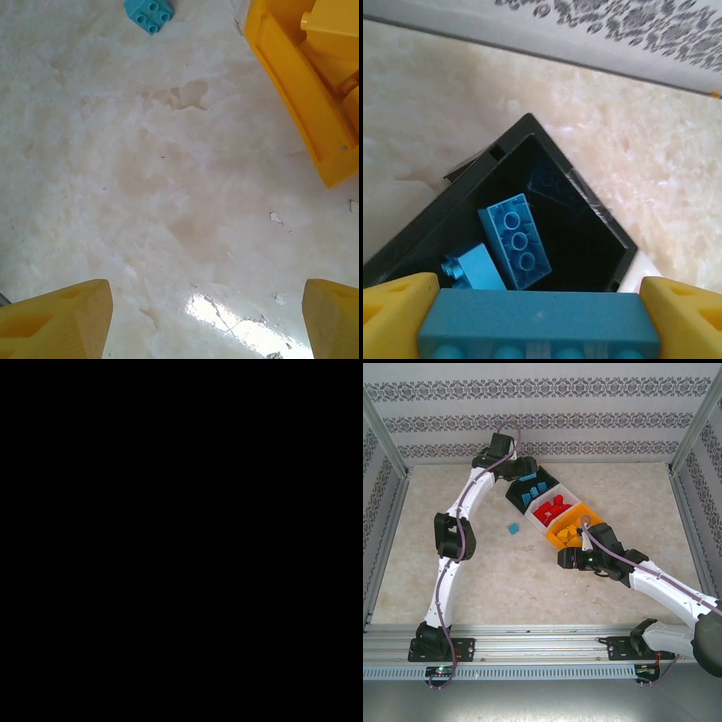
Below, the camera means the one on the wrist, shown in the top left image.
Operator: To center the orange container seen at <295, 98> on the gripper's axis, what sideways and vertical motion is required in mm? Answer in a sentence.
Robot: To aim the arm at the orange container seen at <295, 98>, jog it 52 millimetres right and 43 millimetres up.
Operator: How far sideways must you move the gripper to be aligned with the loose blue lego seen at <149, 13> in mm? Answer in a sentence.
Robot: Compared with the fingertips, the loose blue lego seen at <149, 13> sits off to the side by 51 millimetres left.
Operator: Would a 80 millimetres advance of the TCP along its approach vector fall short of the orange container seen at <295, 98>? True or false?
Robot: true
